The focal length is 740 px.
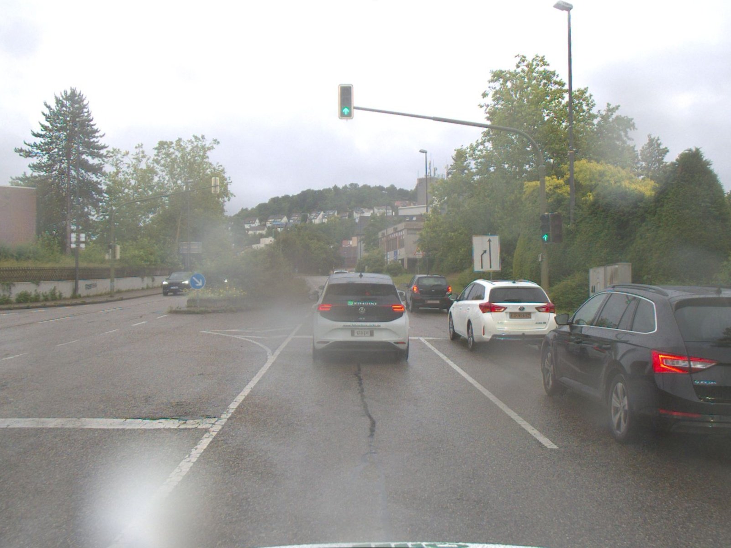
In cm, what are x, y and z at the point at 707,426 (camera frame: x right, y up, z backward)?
(278, -118, -597)

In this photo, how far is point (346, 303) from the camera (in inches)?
496

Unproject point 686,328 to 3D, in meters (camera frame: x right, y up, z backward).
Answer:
(2.68, -0.43, -6.12)

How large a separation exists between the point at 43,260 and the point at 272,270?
1836 centimetres

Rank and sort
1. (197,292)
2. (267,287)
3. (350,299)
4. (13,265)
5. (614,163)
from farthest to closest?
(614,163) → (13,265) → (267,287) → (197,292) → (350,299)

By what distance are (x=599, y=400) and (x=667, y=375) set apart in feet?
5.84

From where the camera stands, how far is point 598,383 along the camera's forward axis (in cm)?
804

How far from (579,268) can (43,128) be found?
64.0 m

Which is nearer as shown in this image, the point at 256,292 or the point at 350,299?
the point at 350,299

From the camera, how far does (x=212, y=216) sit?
252 ft

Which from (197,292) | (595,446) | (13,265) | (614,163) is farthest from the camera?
(614,163)

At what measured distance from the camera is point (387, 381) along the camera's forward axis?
10.8 meters

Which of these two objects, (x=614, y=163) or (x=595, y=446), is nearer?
(x=595, y=446)

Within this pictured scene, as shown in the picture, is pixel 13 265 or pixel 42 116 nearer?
pixel 13 265

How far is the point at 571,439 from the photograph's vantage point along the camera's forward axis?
23.3ft

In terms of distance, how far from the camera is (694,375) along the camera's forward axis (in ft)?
19.9

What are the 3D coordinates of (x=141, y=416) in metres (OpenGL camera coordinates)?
(-2.46, -1.50, -8.16)

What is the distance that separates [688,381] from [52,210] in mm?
72748

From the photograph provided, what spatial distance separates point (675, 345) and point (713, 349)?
0.29 metres

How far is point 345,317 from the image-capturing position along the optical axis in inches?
499

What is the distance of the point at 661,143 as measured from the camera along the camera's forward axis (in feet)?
230

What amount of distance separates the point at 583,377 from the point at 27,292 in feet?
119

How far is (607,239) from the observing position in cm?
2208
